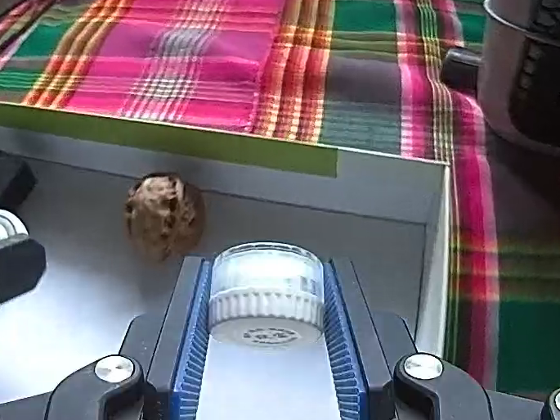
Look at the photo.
Input: Of the left or right border of the picture, which does the brown wrinkled walnut sit nearer to?
A: left B: right
Output: A
Input: If this photo were mirrored left to right, would the brown wrinkled walnut end up on the right half?
A: no B: yes
Output: B
